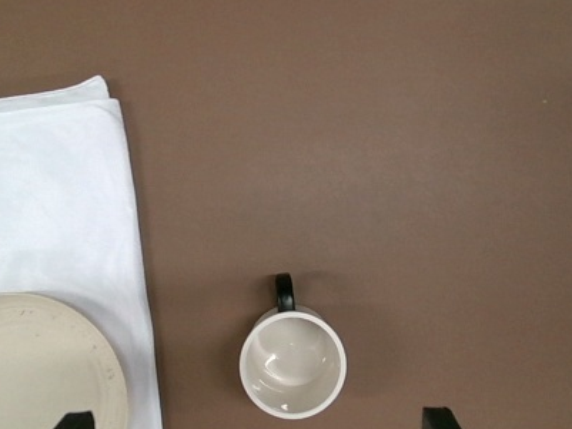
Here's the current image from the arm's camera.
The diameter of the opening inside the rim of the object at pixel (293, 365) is 9 cm.
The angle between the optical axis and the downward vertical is 2 degrees.
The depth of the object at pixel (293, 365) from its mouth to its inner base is 8 cm.
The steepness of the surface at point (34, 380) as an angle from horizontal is 0 degrees.
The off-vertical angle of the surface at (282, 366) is 87 degrees.
